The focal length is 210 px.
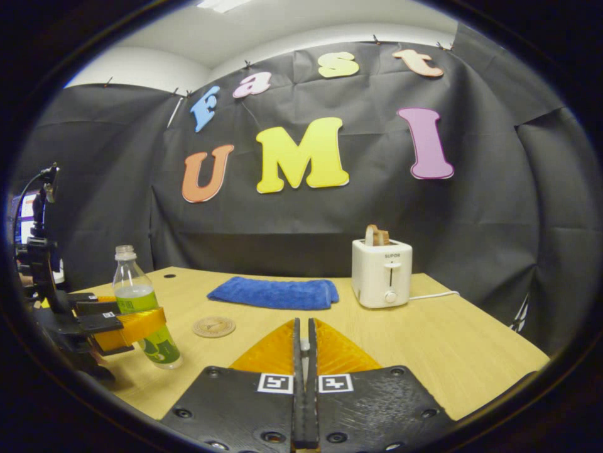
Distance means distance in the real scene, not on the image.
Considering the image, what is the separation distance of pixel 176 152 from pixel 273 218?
81.6 centimetres

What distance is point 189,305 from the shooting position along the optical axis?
17.21 inches

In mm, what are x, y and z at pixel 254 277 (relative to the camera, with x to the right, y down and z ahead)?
(-176, 216, 717)

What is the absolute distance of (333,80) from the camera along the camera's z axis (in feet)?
2.239

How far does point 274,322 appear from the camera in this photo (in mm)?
384

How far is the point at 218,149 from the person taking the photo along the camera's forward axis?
84.8cm

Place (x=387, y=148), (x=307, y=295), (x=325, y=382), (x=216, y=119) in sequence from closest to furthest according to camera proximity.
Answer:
(x=325, y=382), (x=307, y=295), (x=387, y=148), (x=216, y=119)

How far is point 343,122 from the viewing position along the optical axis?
0.657m

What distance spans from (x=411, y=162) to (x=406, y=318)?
527 millimetres

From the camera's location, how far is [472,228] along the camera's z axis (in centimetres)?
49.1

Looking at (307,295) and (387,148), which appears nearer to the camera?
(307,295)

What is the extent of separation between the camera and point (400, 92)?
0.571 metres

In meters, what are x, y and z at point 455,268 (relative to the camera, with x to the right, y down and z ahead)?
(0.523, 0.161, 0.528)

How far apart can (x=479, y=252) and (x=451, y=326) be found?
15.28 inches

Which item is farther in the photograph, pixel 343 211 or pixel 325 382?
pixel 343 211

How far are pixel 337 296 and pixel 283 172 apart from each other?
0.522 meters

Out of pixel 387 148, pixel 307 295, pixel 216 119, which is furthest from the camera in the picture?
pixel 216 119

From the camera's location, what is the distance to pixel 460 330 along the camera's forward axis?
0.237 m

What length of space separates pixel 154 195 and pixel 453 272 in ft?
4.905

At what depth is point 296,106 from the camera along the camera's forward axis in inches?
28.84

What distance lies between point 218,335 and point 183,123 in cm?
132.6

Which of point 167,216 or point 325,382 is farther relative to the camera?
point 167,216

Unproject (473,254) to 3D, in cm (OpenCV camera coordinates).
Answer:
(57.5, 10.2, 48.5)
